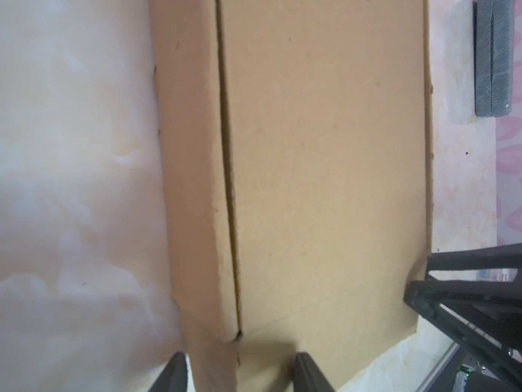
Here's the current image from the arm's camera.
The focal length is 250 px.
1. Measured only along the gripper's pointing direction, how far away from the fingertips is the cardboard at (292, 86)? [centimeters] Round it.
4
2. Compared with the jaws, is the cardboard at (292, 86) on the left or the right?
right
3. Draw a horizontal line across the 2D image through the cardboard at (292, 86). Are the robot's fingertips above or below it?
below
